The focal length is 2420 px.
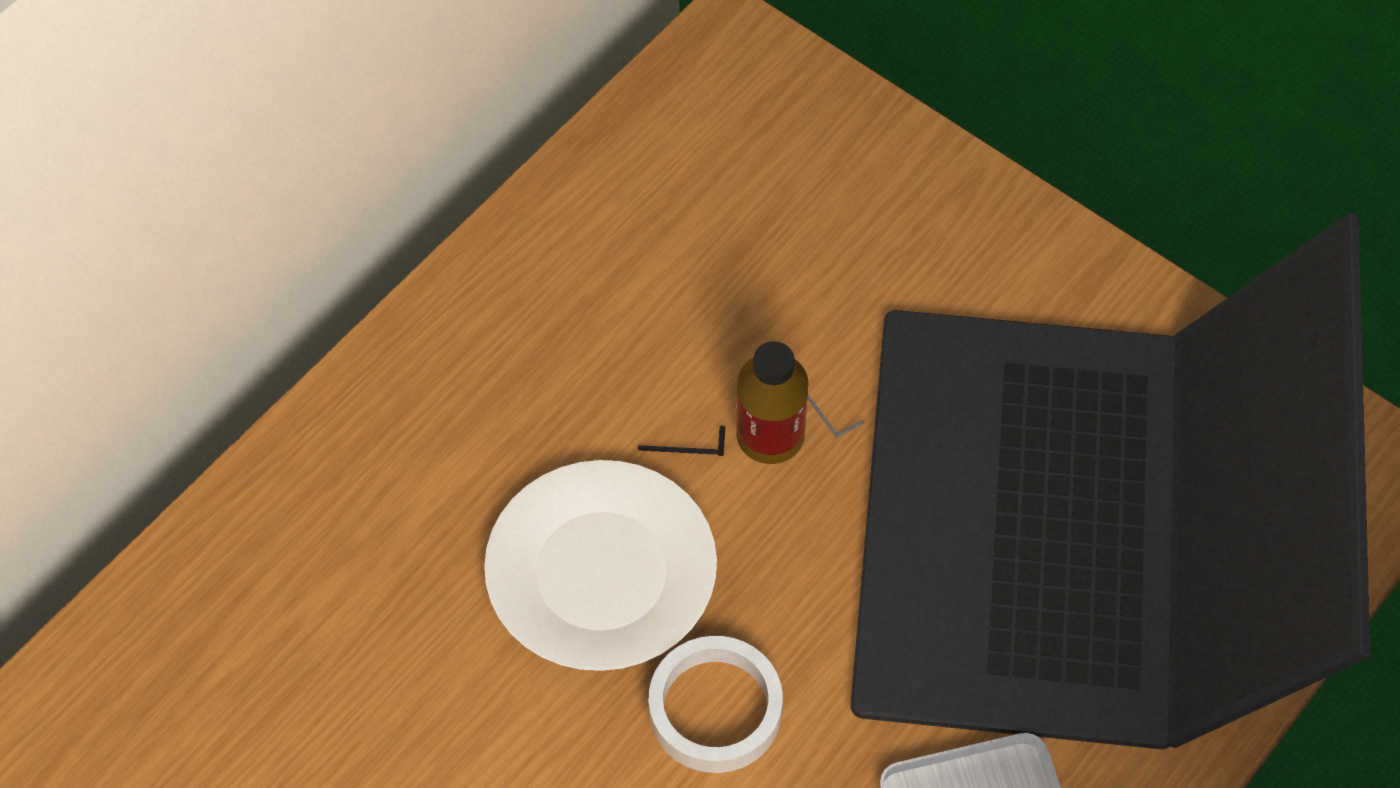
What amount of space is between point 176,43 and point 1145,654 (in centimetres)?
81.1

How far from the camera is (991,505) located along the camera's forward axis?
1.83 metres

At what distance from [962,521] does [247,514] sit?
542mm

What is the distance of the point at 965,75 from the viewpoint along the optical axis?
3.11m

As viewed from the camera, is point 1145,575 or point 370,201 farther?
point 370,201

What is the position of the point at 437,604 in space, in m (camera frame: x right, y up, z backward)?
(-0.196, -0.157, -1.802)

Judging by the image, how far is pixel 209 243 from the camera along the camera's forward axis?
1787 millimetres

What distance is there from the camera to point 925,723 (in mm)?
1749

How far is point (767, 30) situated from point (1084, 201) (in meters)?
1.04

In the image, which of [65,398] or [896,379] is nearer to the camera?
[65,398]

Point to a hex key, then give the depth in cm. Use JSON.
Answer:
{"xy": [829, 425], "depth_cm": 187.2}

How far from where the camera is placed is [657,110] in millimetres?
2023

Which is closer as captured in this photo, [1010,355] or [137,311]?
[137,311]

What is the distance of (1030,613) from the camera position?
1.78m

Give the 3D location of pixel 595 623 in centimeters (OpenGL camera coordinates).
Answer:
(-7.7, -17.0, -179.0)

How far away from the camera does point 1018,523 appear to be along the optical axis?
1.82 metres

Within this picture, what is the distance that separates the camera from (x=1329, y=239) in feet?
5.72

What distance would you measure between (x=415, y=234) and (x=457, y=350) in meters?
0.18
